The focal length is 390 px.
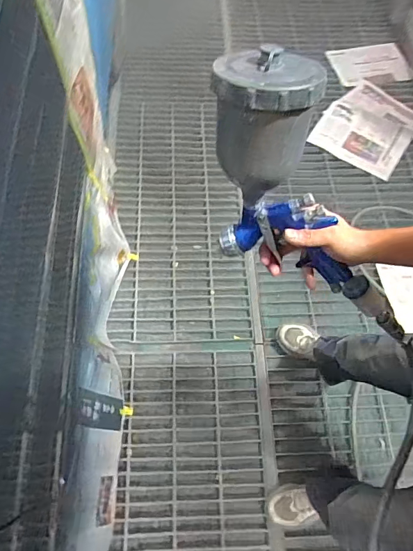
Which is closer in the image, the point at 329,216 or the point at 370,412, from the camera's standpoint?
the point at 329,216

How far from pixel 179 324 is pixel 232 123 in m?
1.073

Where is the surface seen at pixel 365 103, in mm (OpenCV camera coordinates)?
(727, -787, 1796)

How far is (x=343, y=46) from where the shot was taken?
207.8 centimetres

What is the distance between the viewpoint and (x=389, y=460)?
3.988 feet

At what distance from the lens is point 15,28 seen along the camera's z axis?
2.391ft

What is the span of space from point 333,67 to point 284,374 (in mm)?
1452

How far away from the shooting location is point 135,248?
1483 millimetres

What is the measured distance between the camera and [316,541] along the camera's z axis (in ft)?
3.671

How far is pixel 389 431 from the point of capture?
1.262 meters

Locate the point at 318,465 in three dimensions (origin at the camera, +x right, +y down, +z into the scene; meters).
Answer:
(0.340, 0.577, 1.196)

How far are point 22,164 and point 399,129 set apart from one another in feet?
5.109

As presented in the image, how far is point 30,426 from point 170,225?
35.17 inches

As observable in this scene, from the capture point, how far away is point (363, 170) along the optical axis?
1.704 m

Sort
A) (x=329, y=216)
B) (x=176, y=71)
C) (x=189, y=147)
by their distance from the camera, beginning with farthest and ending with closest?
(x=176, y=71) > (x=189, y=147) > (x=329, y=216)

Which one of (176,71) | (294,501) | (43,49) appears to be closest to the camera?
(43,49)

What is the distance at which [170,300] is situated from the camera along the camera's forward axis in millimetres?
1417

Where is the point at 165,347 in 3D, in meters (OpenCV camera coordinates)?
(-0.140, 0.244, 1.332)

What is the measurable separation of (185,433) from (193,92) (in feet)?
4.830

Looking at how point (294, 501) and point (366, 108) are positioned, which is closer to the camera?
point (294, 501)

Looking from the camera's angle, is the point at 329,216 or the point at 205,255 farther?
the point at 205,255

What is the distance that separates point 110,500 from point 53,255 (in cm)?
69.8

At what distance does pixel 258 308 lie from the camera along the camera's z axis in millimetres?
1397
